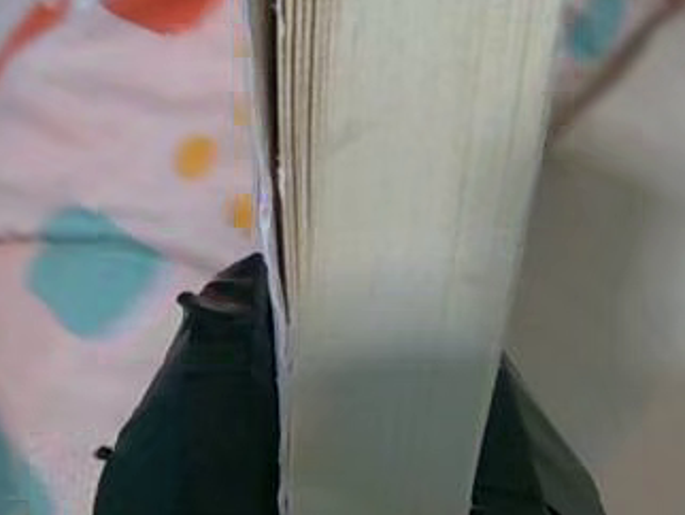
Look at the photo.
**Is the point at (381,433) further back in the scene than the point at (677,160)?
A: Yes
B: No**
B

**farther from camera: the point at (371,473) or the point at (98,47)?
A: the point at (98,47)
B: the point at (371,473)**
A

**What distance is there between the point at (560,462) and the point at (209,409)?
A: 1.7 cm
B: 3.1 cm**
B

**How far away from the viewer does the point at (313,326) sit?
A: 3.0 cm
B: 4.3 cm
C: 6.1 cm**
C

